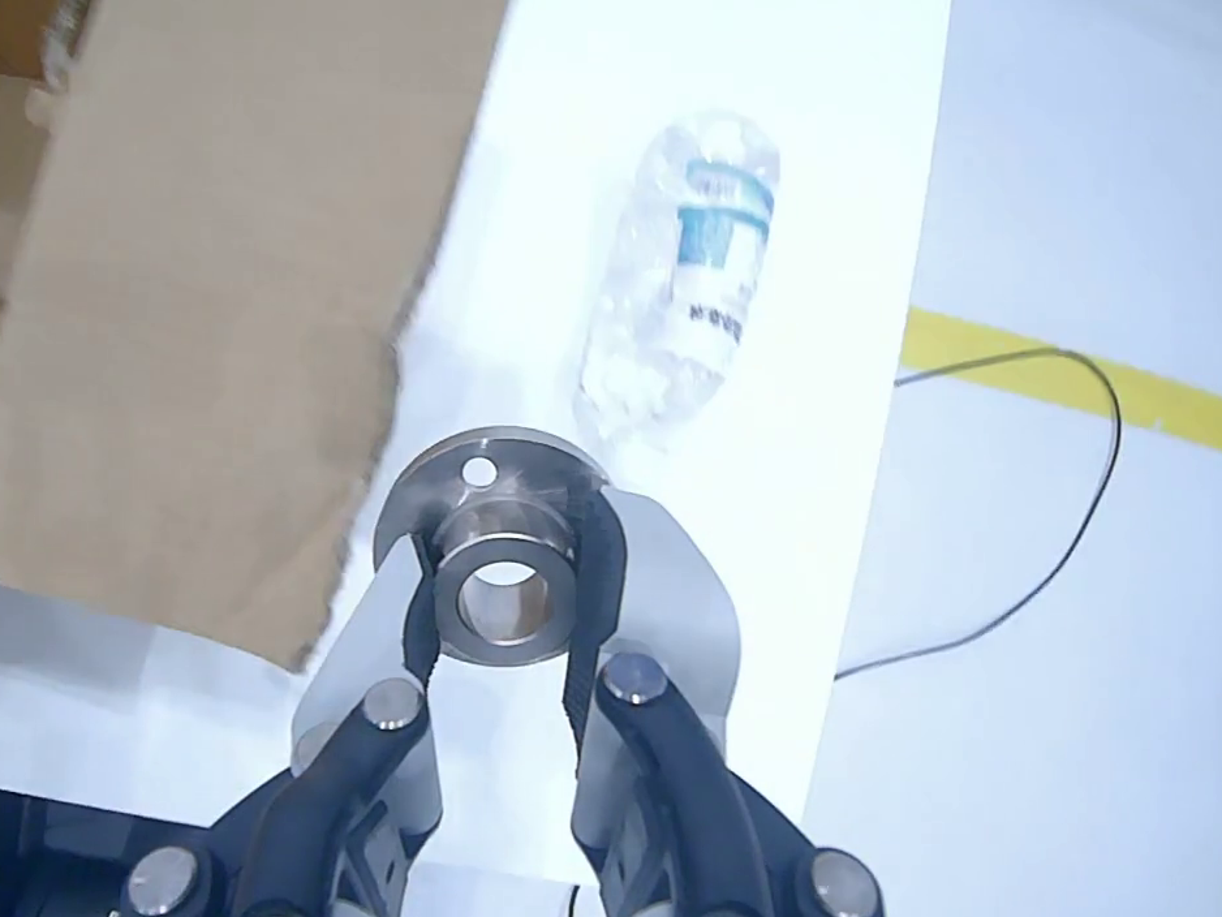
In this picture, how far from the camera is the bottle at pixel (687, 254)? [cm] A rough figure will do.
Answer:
Roughly 29 centimeters.
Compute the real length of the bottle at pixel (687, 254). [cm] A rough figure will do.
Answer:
Roughly 16 centimeters.
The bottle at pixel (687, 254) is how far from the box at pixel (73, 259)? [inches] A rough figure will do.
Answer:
Roughly 10 inches.
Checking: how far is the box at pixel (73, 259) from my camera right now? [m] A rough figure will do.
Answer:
Roughly 0.18 meters.
